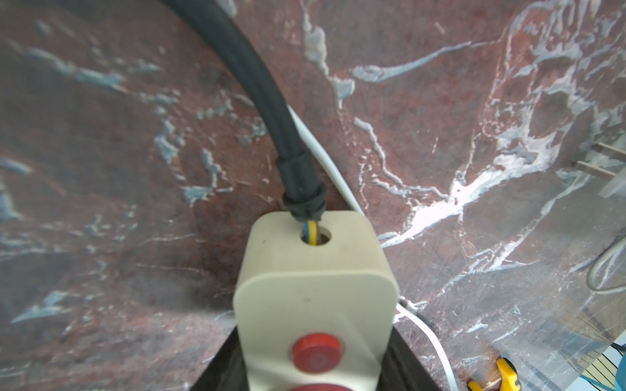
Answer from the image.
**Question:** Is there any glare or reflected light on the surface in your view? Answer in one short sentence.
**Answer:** Yes, the shiny surface reflects bright light on the right side.

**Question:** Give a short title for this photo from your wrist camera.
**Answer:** Push-button control box on marbled surface

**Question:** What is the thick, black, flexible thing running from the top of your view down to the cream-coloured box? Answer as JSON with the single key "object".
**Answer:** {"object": "cable"}

